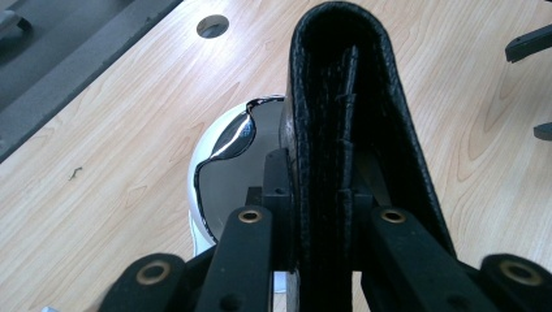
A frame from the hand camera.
The point at column 12, row 128 — depth?
Answer: 43.4 inches
how far is the point at column 12, row 128 from the point at column 218, row 168 in real life
Answer: 53.5 inches
Depth check: which is nearer the camera, the point at column 258, row 224 or the point at column 218, row 168?
Answer: The point at column 258, row 224
Could you check which is nearer to the camera, the point at column 277, row 103 or the point at column 61, row 94?
Answer: The point at column 277, row 103
Please determine how far apart the point at column 223, row 60 and the point at column 277, row 103 are.
Answer: 8.0 inches
What is the distance between the camera and the point at column 223, row 60?
Answer: 15.1 inches
